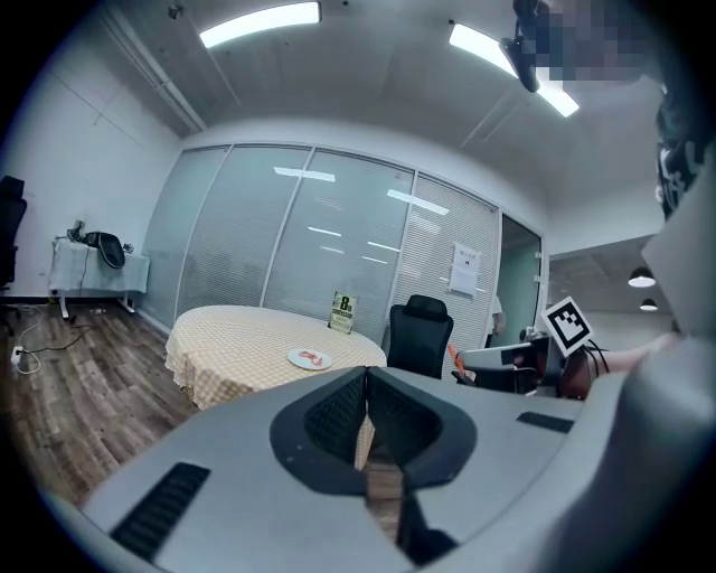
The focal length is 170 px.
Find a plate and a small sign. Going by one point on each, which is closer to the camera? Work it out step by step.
Plate: pixel (310, 357), depth ≈ 55.7 cm
Small sign: pixel (341, 315), depth ≈ 107.6 cm
Depths: 55.7 < 107.6
Answer: plate
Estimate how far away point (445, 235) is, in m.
1.515
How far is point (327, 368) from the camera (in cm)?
52.1
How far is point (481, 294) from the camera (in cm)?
151.6
